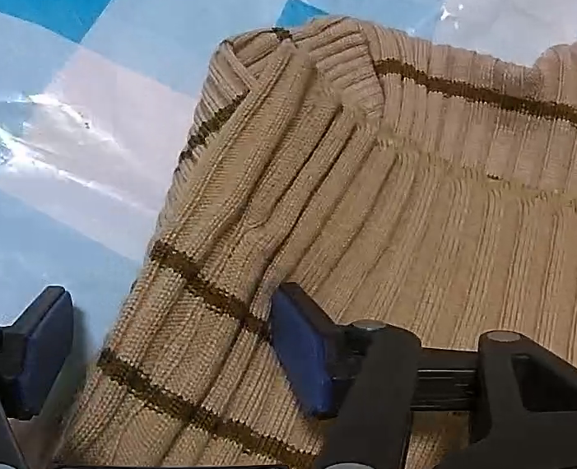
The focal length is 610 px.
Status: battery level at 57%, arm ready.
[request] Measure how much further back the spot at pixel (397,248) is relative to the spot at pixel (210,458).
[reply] The spot at pixel (397,248) is farther by 32 millimetres.
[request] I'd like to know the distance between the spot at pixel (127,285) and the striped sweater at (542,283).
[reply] Roughly 116 millimetres.
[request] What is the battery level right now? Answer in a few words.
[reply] 57%
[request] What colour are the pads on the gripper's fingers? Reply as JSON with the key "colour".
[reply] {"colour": "dark blue"}
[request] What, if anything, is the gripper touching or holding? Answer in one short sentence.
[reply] One of its fingers appears to be pressing into the ribbed knit fabric.
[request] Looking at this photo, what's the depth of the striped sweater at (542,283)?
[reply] About 165 millimetres.
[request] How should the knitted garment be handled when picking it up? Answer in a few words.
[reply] Pinch a fold gently, avoid snagging
